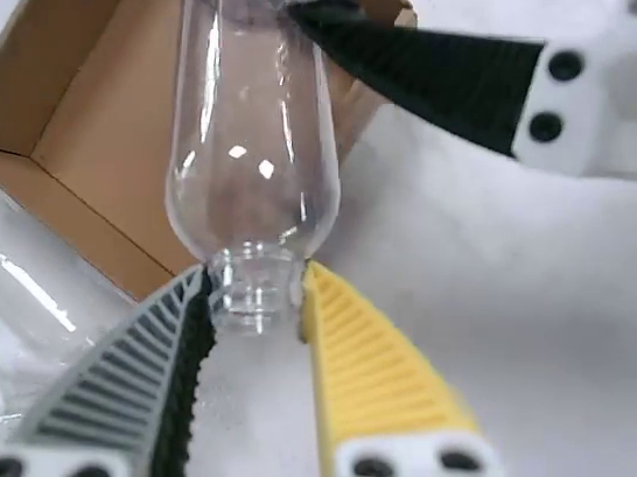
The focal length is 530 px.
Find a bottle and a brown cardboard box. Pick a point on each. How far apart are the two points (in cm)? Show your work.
Bottle: pixel (252, 188), depth ≈ 11.3 cm
Brown cardboard box: pixel (62, 118), depth ≈ 29.9 cm
Offset across the image ≈ 12.0 cm
Depth offset = 29.9 - 11.3 = 18.6 cm
Distance = √(offset across the image² + depth offset²) = √(12.0² + 18.6²) = 22.1 cm
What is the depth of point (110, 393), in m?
0.084
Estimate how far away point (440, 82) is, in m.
0.112
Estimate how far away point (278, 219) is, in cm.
11.4
